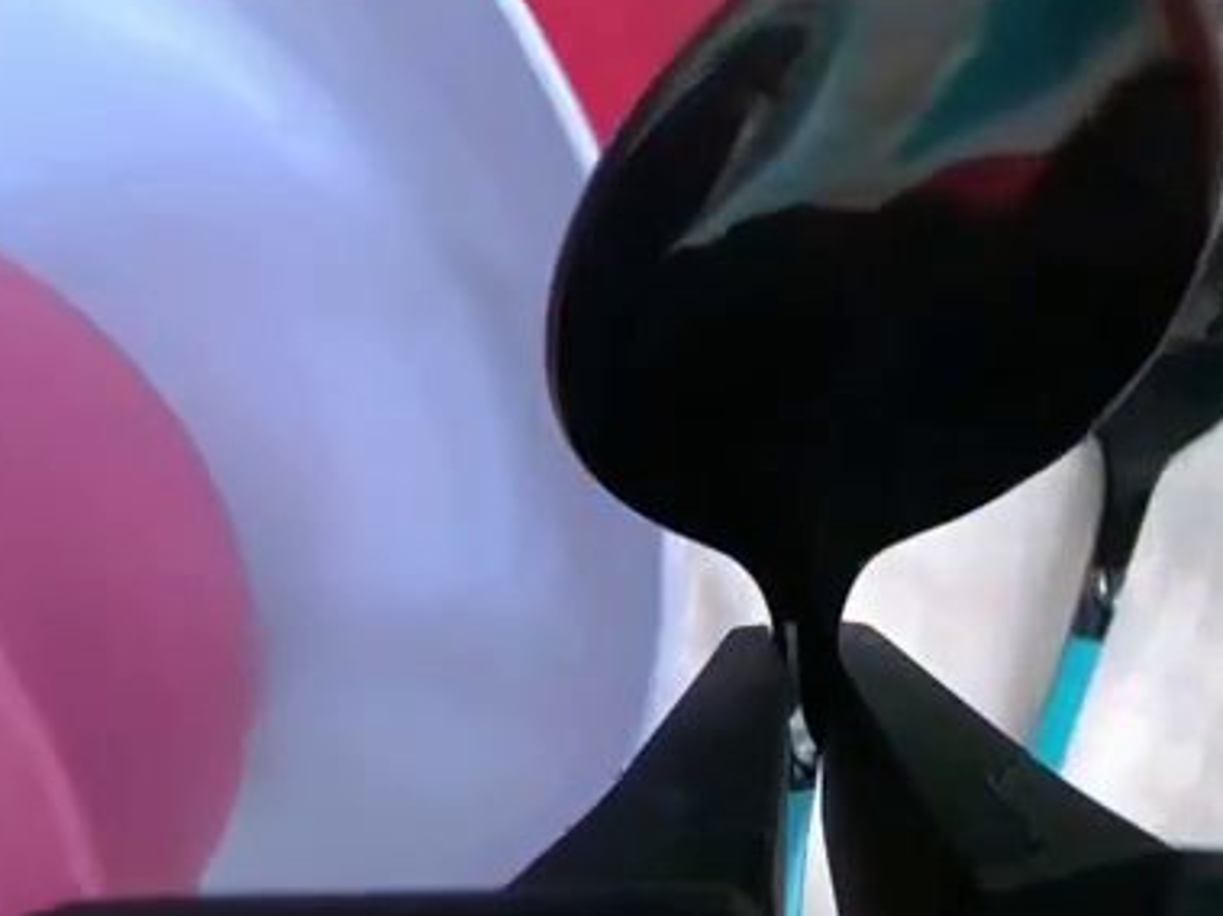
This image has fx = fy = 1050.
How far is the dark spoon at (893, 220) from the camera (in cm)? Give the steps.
True size ~ 4.9 cm
Endpoints: (695, 39), (1102, 411)
Size in pixels = sqrt((1102 - 695)**2 + (411 - 39)**2) = 551 px
Distance from the camera = focal length * true size / size in pixels = 1050 * 4.9 / 551 = 9.3 cm
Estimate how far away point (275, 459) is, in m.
0.196
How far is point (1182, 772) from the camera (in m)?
0.164
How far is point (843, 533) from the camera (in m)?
0.100
